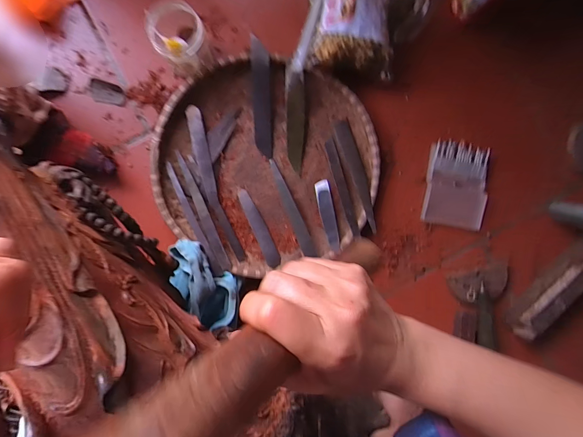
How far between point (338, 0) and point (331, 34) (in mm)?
55

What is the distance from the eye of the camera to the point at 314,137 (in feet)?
1.634

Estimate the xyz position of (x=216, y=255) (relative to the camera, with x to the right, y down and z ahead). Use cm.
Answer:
(-11.2, 5.6, 45.9)

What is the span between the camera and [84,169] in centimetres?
44.8

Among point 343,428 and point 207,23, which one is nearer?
point 343,428

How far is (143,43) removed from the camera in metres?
0.488

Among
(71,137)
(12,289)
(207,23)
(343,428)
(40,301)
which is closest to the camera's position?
(12,289)

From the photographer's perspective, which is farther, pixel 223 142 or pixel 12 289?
pixel 223 142

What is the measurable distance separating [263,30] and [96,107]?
0.293m

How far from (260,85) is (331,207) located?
22.3 centimetres

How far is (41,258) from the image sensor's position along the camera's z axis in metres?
0.227

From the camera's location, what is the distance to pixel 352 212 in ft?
1.601

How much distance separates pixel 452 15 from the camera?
0.513 m

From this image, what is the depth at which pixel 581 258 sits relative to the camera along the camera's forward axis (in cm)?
52.1

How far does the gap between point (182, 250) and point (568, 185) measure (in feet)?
2.120

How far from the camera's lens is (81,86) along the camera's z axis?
0.477 metres

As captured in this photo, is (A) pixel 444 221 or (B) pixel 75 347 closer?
(B) pixel 75 347

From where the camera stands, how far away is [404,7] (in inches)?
18.63

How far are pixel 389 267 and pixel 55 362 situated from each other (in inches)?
17.12

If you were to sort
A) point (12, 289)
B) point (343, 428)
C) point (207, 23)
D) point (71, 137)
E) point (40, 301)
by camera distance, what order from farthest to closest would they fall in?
point (207, 23), point (71, 137), point (343, 428), point (40, 301), point (12, 289)

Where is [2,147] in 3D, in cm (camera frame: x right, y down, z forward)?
(-21.3, -5.2, 22.7)

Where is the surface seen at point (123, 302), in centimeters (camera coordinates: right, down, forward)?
(-14.6, 7.3, 26.8)

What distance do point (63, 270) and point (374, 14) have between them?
498 mm
